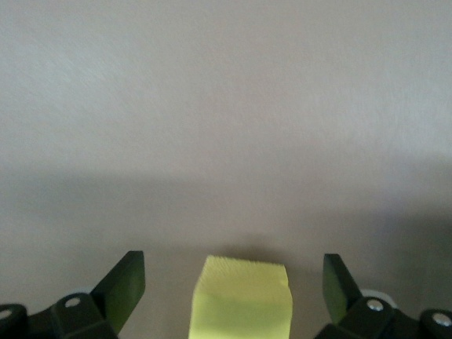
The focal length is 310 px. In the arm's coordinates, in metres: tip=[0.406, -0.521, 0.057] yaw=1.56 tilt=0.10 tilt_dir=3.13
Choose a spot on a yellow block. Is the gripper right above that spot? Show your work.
Yellow block: at (240, 298)
Where the gripper would land: (240, 237)
Gap right in the image ≈ 0.002 m
Gap up in the image ≈ -0.019 m
Image right, in the arm's axes = (cos(yaw), sin(yaw)) = (cos(1.56), sin(1.56)) = (0.011, 1.000)
Image up, in the arm's axes = (-sin(yaw), cos(yaw)) = (-1.000, 0.011)
Move = gap right * image right + gap up * image up = 0.002 * (0.011, 1.000) + (-0.019) * (-1.000, 0.011) = (0.019, 0.002) m
New position = tip + move = (0.406, -0.521) + (0.019, 0.002) = (0.425, -0.519) m
Length of the move = sqrt(0.019^2 + 0.002^2) = 0.019 m
Lined up (within 0.02 m)? 0.019 < 0.02, so yes
